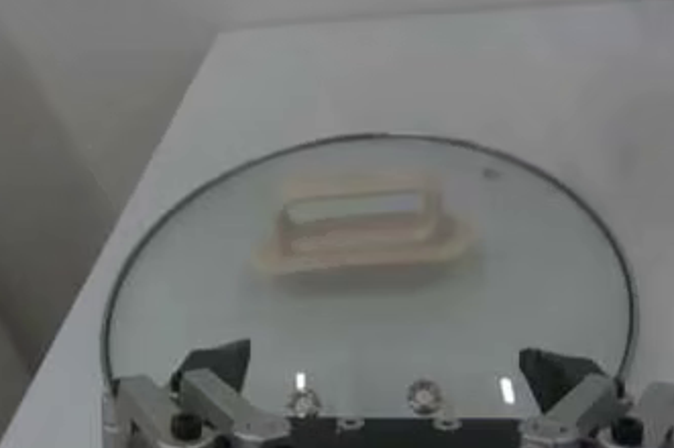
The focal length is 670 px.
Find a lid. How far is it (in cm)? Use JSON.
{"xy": [455, 267], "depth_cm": 36.9}
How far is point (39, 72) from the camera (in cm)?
70.3
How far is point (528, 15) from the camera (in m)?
0.635
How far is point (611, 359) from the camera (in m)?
0.314
